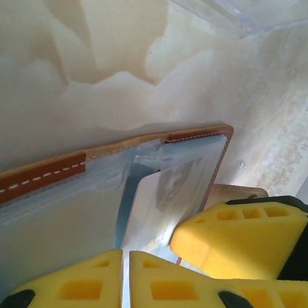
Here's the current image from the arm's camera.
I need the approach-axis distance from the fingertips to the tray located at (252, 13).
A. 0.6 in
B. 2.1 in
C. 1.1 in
B
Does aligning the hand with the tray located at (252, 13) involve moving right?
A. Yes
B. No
A
